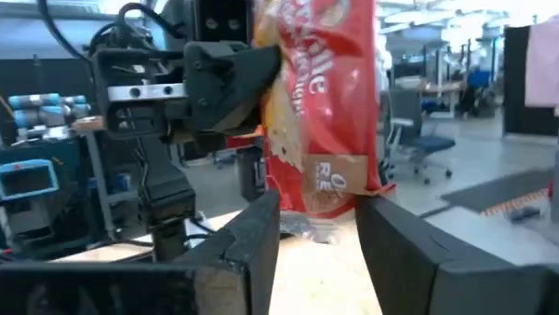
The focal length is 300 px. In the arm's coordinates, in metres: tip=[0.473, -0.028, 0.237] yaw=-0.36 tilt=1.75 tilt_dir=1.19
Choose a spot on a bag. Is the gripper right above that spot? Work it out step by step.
Bag: at (320, 101)
Where the gripper would land: (317, 199)
Offset right in the image ≈ 0.005 m
Offset up in the image ≈ 0.004 m
Image right, in the arm's axes = (cos(yaw), sin(yaw)) = (cos(-0.36), sin(-0.36)) = (0.936, -0.352)
Image up, in the arm's axes = (-sin(yaw), cos(yaw)) = (0.352, 0.936)
Move = offset right × image right + offset up × image up = 0.005 × (0.936, -0.352) + 0.004 × (0.352, 0.936) = (0.006, 0.002) m
Goal = tip + move = (0.473, -0.028) + (0.006, 0.002) = (0.479, -0.026) m
Distance to move = √(0.006² + 0.002²) = 0.006 m
Lined up (within 0.02 m)? 0.006 < 0.02, so yes
